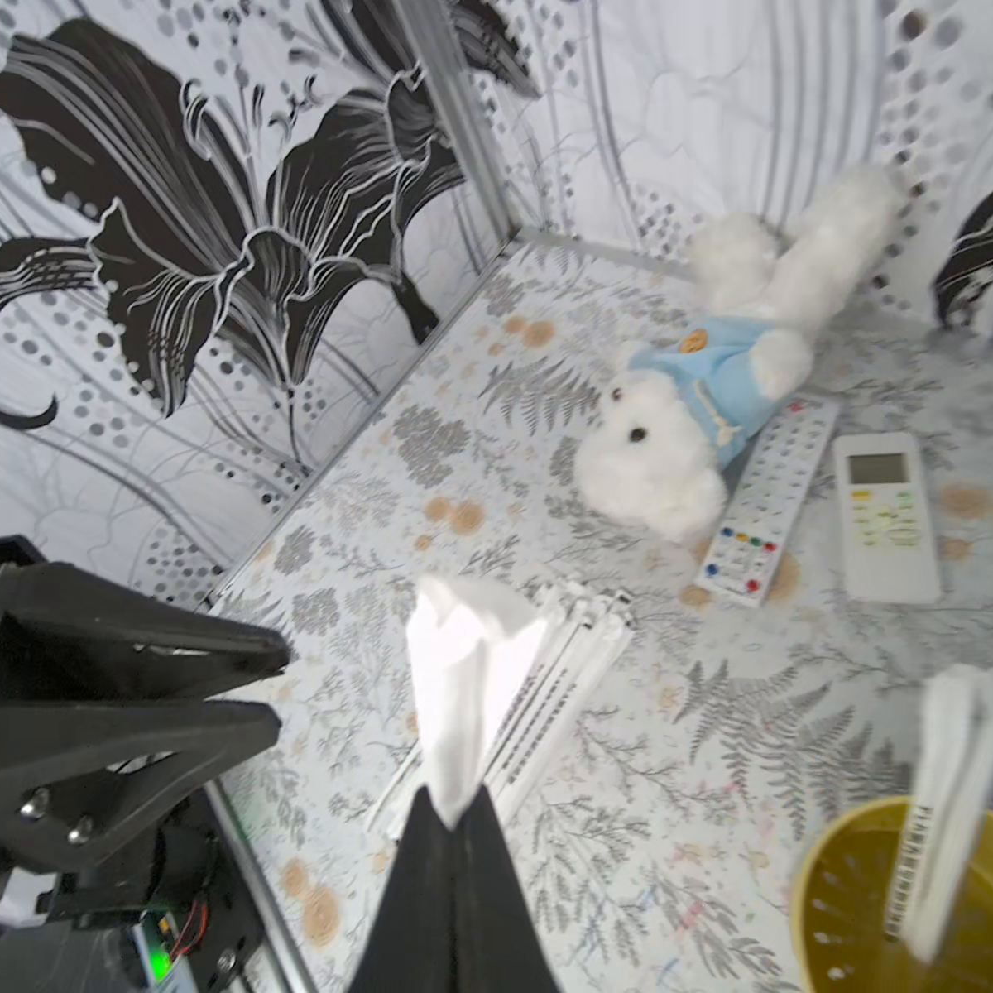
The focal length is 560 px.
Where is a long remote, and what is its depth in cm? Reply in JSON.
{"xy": [741, 560], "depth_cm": 43.5}
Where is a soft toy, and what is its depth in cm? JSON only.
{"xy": [697, 395], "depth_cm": 43.3}
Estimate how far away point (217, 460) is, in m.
0.71
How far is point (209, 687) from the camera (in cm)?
19.7
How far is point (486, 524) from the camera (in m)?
0.58
